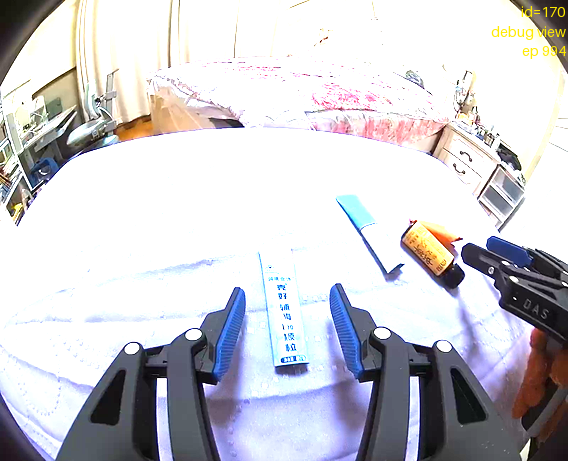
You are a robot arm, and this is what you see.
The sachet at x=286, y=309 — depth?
The camera is 12.3cm from the sachet at x=286, y=309.
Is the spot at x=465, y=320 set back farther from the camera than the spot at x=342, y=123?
no
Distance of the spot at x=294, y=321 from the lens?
Approximately 11.9cm.
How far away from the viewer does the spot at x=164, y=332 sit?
About 11.0cm.
